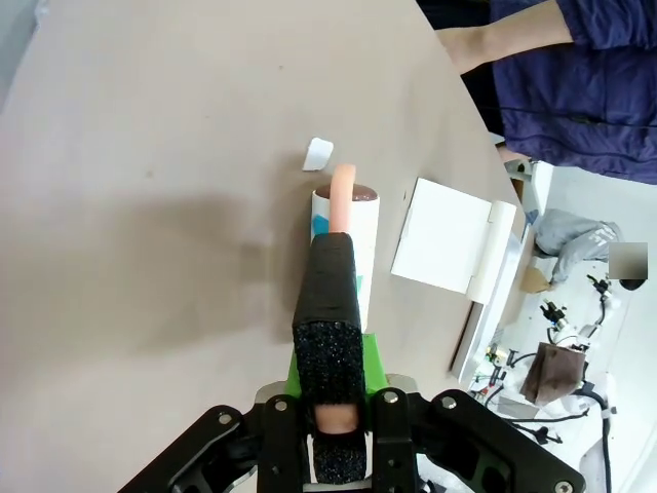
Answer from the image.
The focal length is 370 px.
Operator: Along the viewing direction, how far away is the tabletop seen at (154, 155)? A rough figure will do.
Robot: 6 in
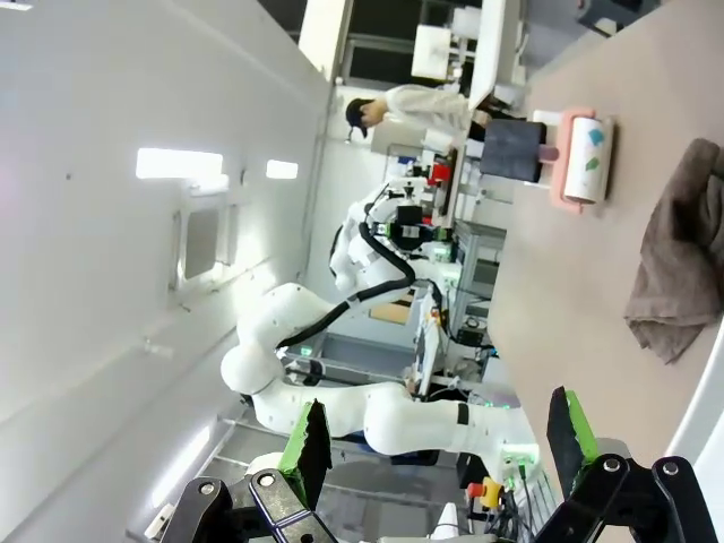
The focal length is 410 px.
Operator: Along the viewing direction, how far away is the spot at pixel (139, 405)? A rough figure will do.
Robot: 98 in
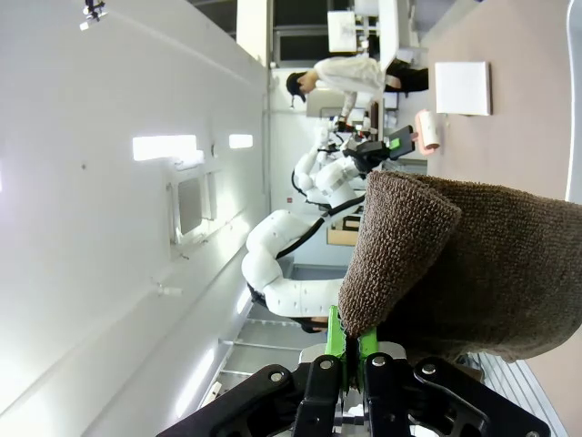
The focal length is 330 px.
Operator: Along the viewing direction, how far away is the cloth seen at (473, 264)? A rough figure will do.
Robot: 5 in
